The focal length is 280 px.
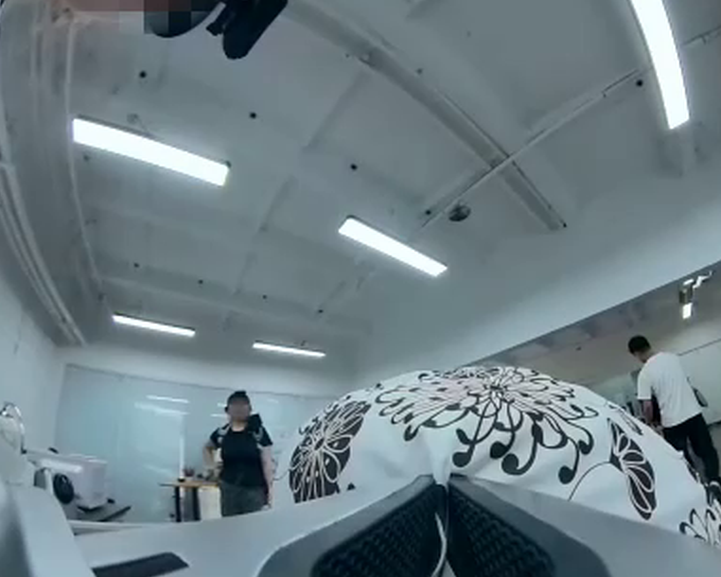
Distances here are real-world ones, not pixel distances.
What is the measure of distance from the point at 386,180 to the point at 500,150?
120.6cm

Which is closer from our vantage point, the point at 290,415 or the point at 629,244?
the point at 629,244

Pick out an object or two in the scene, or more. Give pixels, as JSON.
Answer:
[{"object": "cushion", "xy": [491, 407]}]

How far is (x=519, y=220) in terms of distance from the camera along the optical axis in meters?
3.278

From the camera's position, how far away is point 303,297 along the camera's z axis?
5132 millimetres

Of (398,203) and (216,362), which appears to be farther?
(216,362)

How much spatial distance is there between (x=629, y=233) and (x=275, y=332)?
20.171 ft

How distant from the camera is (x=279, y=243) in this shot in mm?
3943

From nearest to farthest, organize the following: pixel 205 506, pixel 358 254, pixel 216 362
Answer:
pixel 205 506 → pixel 358 254 → pixel 216 362

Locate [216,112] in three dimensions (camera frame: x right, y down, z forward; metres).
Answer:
(-1.345, -1.564, 2.417)

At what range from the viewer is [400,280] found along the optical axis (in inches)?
183.86

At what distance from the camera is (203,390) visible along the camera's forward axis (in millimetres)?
4877

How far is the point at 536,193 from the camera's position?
260.5 centimetres

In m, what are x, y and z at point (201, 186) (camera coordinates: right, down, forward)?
(-1.782, -1.135, 3.122)

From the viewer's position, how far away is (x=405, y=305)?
5.309 meters

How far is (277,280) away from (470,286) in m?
3.026

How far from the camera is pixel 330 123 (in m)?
2.518

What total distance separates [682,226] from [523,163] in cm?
184.9
